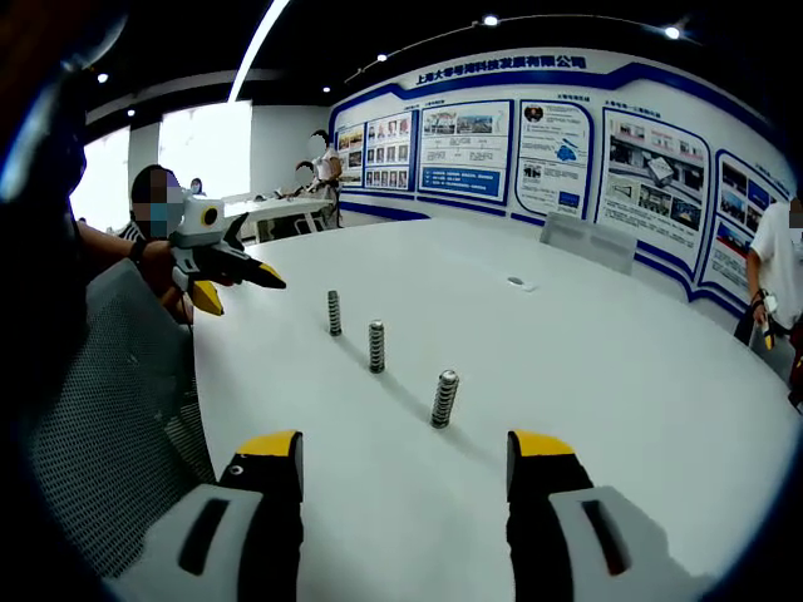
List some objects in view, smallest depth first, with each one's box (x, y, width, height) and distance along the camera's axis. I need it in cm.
- metal spring: [430, 370, 29, 59], 19.1 cm
- metal spring: [369, 320, 16, 52], 26.4 cm
- metal spring: [327, 290, 14, 46], 31.1 cm
- gray mesh chair: [540, 213, 97, 62], 78.2 cm
- blue white poster: [516, 100, 76, 118], 174.4 cm
- blue white poster: [419, 100, 93, 104], 226.5 cm
- blue white poster: [365, 112, 48, 79], 305.7 cm

